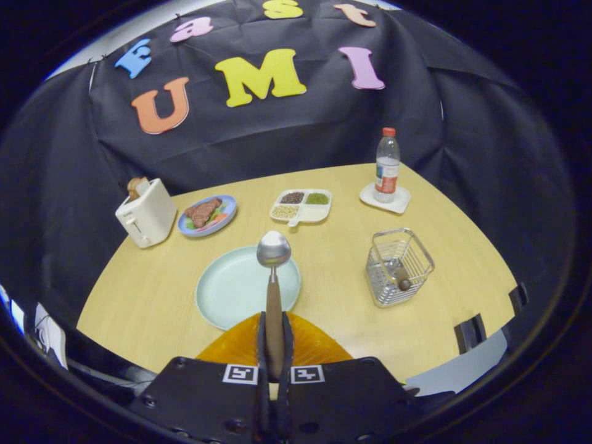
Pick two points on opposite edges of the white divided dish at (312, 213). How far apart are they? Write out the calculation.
Physical span ≈ 16.4 cm
Edges: (271, 207), (330, 207)
Apparent span = 330 - 271 = 59 px
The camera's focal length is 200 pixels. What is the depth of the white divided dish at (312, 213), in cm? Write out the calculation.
Distance from the camera = focal length · physical span / apparent span = 200 · 16.4 / 59 = 55.6 cm
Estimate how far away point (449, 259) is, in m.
0.302
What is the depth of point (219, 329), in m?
0.296
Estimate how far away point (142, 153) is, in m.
0.754
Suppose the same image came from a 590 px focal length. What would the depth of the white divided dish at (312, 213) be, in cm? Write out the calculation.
Distance from the camera = focal length · physical span / apparent span = 590 · 16.4 / 59 = 164.0 cm
